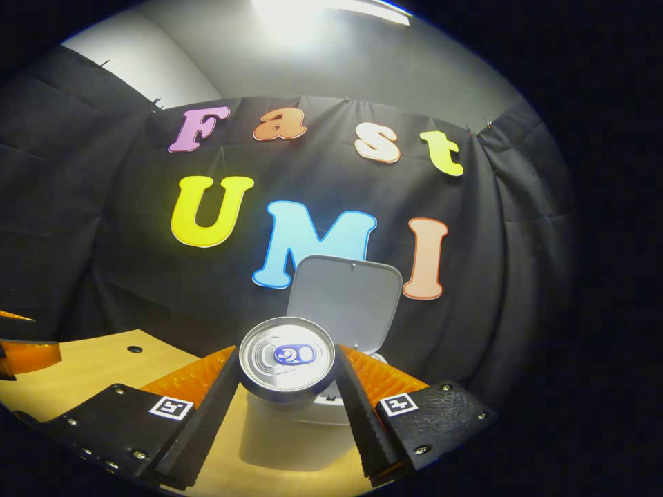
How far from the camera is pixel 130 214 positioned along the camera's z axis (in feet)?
1.888

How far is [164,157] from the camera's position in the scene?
24.86 inches

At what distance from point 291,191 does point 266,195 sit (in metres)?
0.083

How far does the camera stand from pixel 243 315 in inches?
23.23

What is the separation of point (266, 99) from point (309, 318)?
3.381 feet

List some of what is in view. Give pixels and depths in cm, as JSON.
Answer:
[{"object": "pop can", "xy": [286, 357], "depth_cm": 12.2}]

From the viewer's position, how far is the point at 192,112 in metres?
0.668

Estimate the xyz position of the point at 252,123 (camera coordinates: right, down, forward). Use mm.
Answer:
(-292, -586, 715)

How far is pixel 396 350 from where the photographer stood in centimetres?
62.5

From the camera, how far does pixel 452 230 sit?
2.306ft

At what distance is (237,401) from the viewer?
1.253ft

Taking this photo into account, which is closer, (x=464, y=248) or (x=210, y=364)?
(x=210, y=364)

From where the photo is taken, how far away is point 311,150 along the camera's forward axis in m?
0.720

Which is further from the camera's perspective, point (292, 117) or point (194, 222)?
point (292, 117)

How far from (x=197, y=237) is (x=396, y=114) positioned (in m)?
1.010

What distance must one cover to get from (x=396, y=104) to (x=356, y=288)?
1.018 meters

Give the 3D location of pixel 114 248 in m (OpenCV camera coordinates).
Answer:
(-0.840, -0.009, 0.537)

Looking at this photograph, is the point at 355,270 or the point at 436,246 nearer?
the point at 355,270
